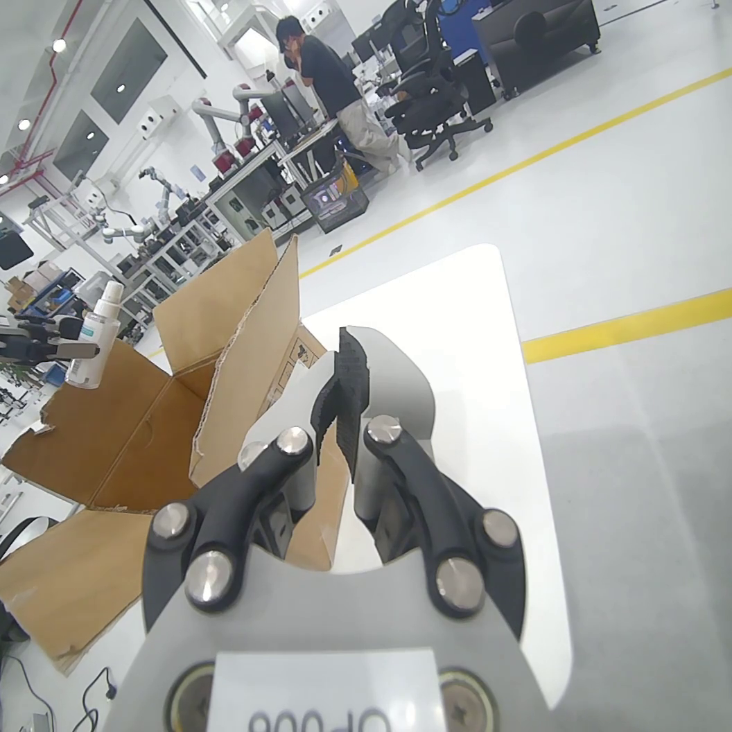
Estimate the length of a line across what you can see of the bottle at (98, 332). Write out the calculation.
Physical size ≈ 14.3 cm
Edges: (80, 387), (116, 281)
Apparent size = sqrt((116 - 80)^2 + (387 - 281)^2) = 112 px
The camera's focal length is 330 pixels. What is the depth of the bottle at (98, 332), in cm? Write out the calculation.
Depth = focal length * physical size / apparent size = 330 * 14.3 / 112 = 42.1 cm
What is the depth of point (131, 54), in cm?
443.1
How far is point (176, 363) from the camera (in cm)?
55.9
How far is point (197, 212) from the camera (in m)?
4.047
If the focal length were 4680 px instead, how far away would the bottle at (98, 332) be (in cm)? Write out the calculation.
Depth = focal length * physical size / apparent size = 4680 * 14.3 / 112 = 597.5 cm
